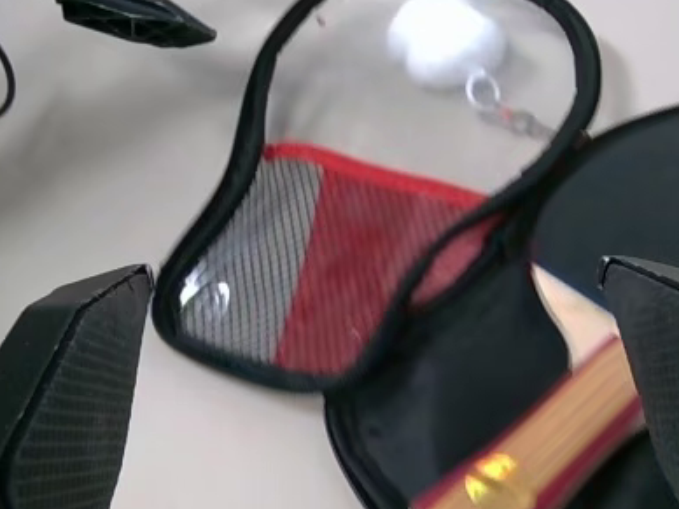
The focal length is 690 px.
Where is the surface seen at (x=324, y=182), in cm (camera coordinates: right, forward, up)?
(-0.8, 35.0, 3.6)

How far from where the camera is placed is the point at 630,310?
0.332 feet

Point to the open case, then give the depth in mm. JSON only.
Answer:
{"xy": [333, 245], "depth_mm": 323}

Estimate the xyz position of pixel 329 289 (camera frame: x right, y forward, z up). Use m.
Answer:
(-0.004, 0.307, -0.015)

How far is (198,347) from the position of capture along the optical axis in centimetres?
29.3

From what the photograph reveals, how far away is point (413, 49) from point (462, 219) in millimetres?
145

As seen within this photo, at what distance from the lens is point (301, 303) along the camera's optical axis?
0.998ft

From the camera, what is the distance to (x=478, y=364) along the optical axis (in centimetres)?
26.7

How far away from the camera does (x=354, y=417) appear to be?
0.862 ft

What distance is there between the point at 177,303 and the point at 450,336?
123 millimetres

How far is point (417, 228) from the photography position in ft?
1.06

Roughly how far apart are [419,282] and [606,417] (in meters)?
0.10

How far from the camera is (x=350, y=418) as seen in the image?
262mm

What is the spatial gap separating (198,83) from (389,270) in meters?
0.20

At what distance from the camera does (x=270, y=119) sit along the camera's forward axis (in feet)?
1.28

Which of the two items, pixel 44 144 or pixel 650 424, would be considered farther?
pixel 44 144

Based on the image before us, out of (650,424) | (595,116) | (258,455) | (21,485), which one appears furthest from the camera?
(595,116)

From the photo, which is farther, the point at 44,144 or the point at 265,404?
the point at 44,144
